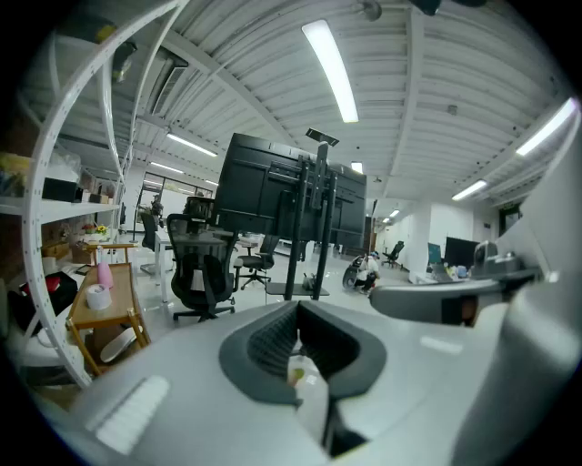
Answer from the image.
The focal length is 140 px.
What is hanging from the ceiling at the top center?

a long light

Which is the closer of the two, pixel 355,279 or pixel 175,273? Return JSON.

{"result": "pixel 175,273"}

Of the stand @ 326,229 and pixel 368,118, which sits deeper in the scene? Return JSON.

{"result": "pixel 368,118"}

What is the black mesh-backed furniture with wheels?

chair

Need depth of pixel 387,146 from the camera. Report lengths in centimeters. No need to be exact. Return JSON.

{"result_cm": 195}

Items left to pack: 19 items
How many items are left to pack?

There are 19 items left to pack.

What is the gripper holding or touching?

a whitish, slender object

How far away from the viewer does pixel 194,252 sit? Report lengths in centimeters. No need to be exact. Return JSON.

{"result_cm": 85}

